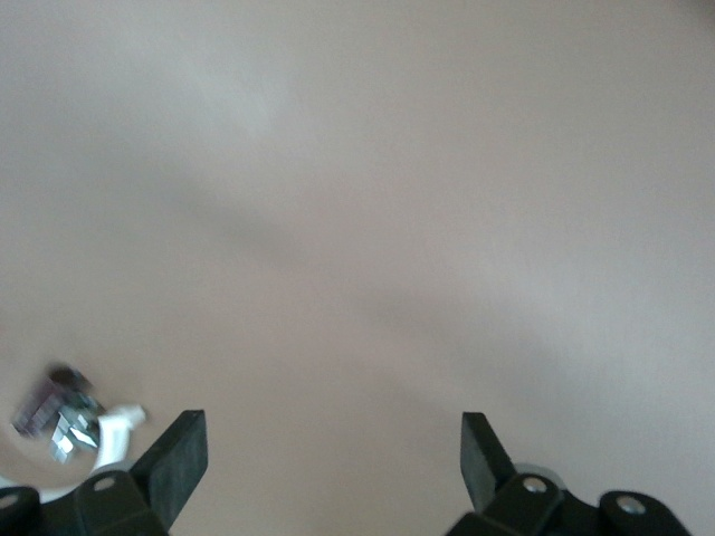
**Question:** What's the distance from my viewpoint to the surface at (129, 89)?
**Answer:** roughly 36.3 centimetres

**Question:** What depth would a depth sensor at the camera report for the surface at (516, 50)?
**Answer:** roughly 35.6 centimetres

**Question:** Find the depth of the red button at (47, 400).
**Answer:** roughly 38.0 centimetres

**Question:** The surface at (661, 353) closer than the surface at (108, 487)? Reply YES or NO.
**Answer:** NO

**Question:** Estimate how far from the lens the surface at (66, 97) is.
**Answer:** roughly 36.5 centimetres

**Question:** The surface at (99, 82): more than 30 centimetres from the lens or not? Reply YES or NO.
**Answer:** YES

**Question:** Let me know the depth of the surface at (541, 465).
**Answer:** roughly 40.5 centimetres

